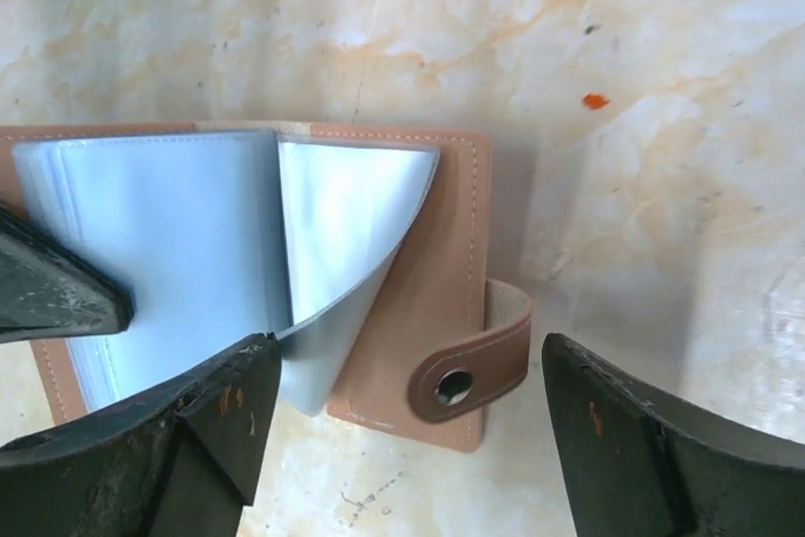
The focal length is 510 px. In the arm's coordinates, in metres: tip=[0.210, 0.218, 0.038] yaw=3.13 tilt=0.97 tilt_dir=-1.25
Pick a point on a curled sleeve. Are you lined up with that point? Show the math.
Curled sleeve: at (345, 224)
Going straight down, the gripper lands at: (423, 340)
Offset right in the picture: about -0.018 m
Offset up in the picture: about 0.035 m
Picture right, in the arm's axes = (cos(yaw), sin(yaw)) = (cos(3.13), sin(3.13)) = (-1.000, 0.012)
Picture up, in the arm's axes = (-sin(yaw), cos(yaw)) = (-0.012, -1.000)
Move = offset right * picture right + offset up * picture up = -0.018 * (-1.000, 0.012) + 0.035 * (-0.012, -1.000) = (0.018, -0.035) m
Target = tip + move = (0.210, 0.218) + (0.018, -0.035) = (0.228, 0.183) m
Distance to move = sqrt(0.018^2 + (-0.035)^2) = 0.039 m
Lined up (within 0.02 m)? 0.039 >= 0.02, so no
